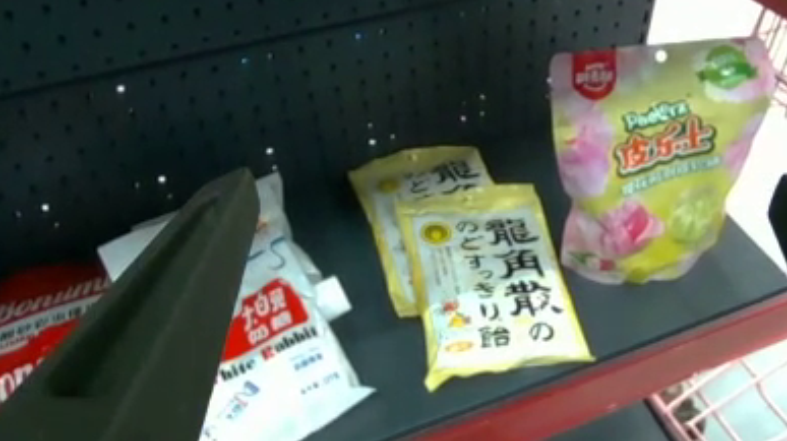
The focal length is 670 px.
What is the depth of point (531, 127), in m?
0.734
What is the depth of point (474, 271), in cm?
56.2
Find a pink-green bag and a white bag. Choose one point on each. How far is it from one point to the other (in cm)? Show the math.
Pink-green bag: pixel (657, 153), depth ~ 51.8 cm
White bag: pixel (259, 354), depth ~ 49.6 cm
Offset in the image plane ~ 33.8 cm
Depth offset = 51.8 - 49.6 = 2.2 cm
Total distance = sqrt(offset in the image plane**2 + depth offset**2) = sqrt(33.8**2 + 2.2**2) = 33.9 cm
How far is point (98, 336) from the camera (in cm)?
8.7
